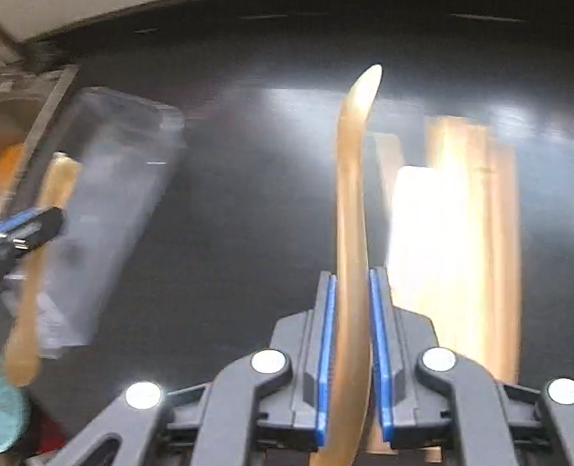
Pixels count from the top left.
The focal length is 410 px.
(1) Does the spot at pixel (569, 334) appear deeper in the image than the spot at pixel (100, 108)? (Y/N)
Solution: N
(2) Give the depth of the spot at pixel (229, 227) relative to the camera. I need it in cm. Tell me briefly.
Solution: Close to 33.9 cm.
(3) What's the depth to the spot at pixel (246, 191)? I need it in cm. Answer in a sentence.
Solution: The camera is 34.3 cm from the spot at pixel (246, 191).
(4) camera to the spot at pixel (254, 200) distance pls
I need it in cm. Tell me briefly.
Solution: About 33.7 cm from the camera.
(5) Distance of the spot at pixel (136, 68) from camera < 36 cm? (Y/N)
Solution: N
